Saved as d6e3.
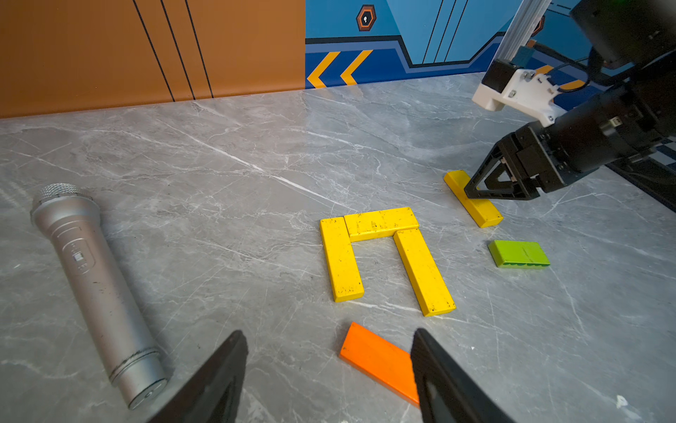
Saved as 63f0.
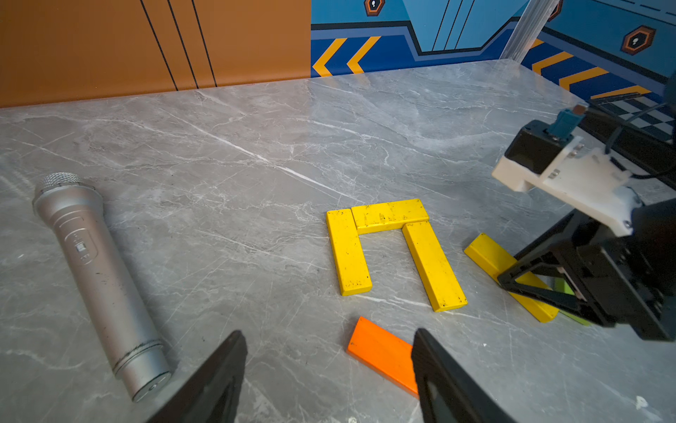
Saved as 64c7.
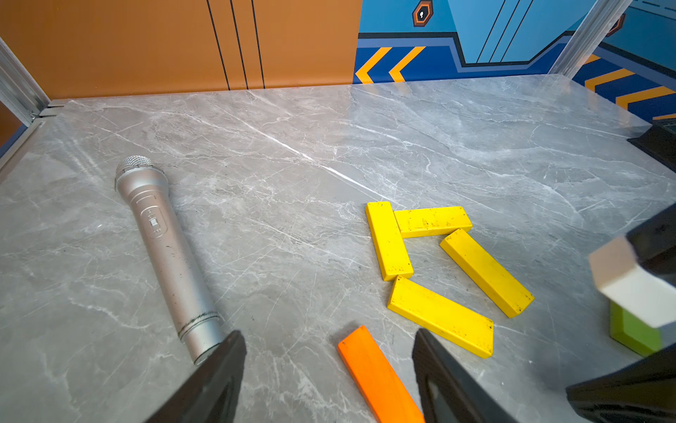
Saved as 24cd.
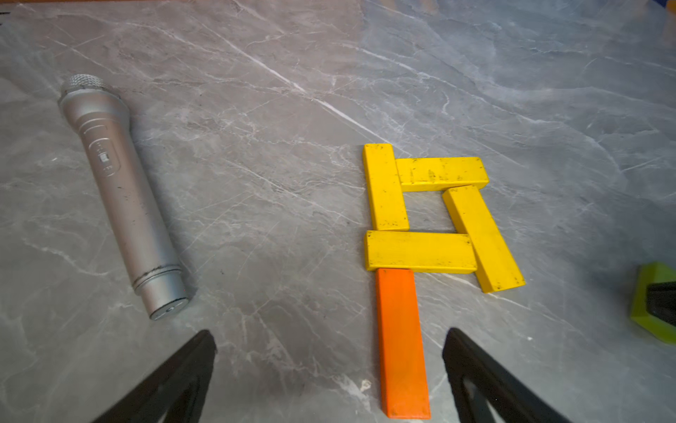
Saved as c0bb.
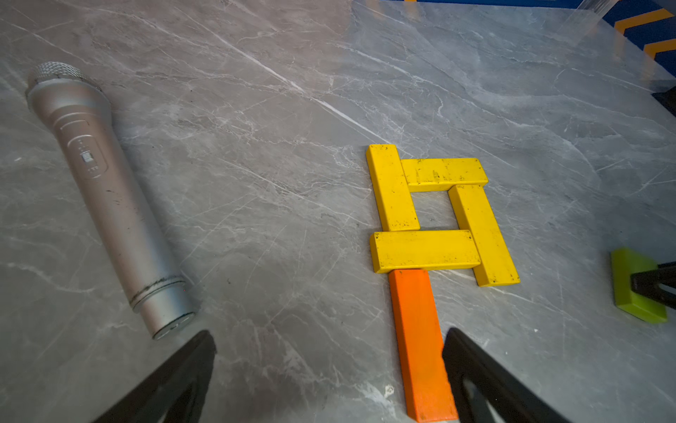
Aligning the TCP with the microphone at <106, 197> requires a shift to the left.
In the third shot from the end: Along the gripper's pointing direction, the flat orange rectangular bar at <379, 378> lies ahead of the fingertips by five centimetres.
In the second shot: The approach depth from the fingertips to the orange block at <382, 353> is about six centimetres.
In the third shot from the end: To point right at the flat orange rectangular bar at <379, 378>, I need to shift four centimetres right and eleven centimetres down.
